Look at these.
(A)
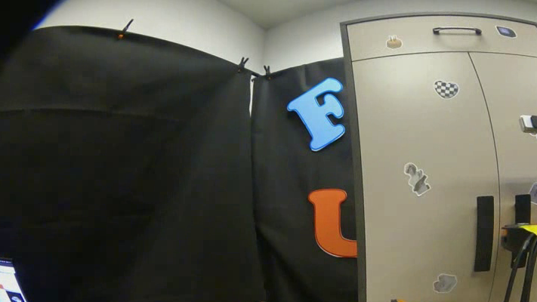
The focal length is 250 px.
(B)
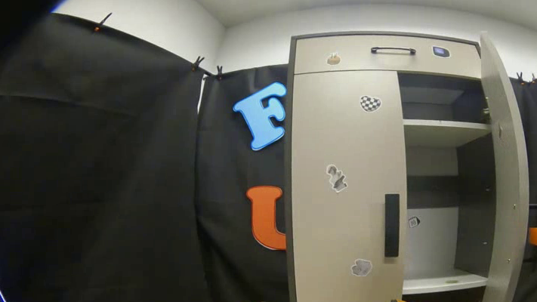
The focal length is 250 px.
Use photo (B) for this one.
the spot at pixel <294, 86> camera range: 0.550 meters
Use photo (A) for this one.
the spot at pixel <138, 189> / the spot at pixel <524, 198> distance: 0.991 meters
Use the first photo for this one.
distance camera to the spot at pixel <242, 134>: 1.066 meters
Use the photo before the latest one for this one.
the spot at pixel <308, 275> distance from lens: 0.849 meters
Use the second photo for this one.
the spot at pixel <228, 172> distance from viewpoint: 1.067 meters
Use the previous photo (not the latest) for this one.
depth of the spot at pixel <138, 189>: 0.729 meters
